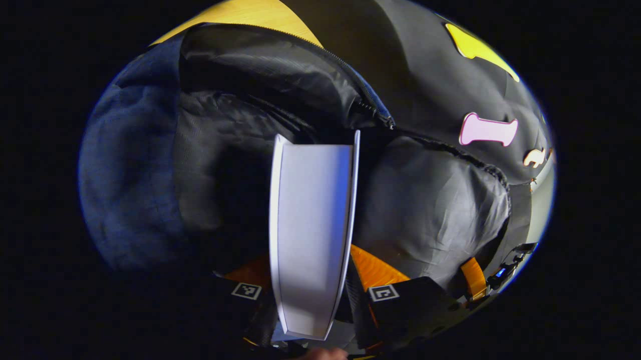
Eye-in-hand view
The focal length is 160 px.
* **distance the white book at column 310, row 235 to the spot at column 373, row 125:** 0.143 m.
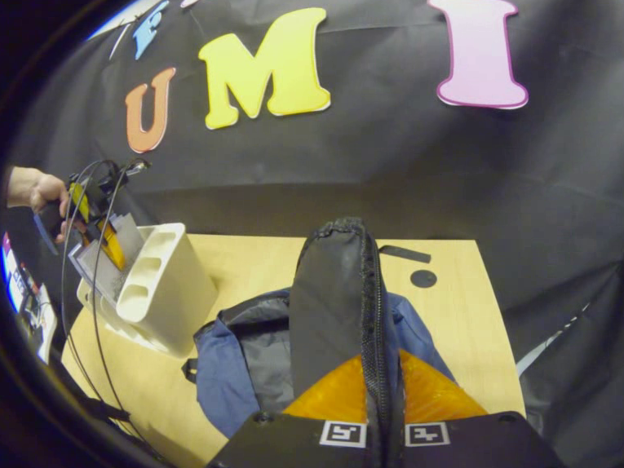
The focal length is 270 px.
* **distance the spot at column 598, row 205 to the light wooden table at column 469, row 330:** 0.450 m.
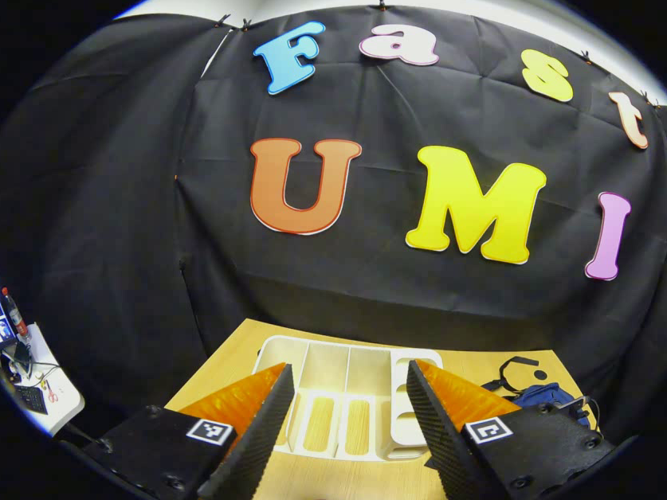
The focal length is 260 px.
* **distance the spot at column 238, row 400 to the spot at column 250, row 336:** 0.687 m.
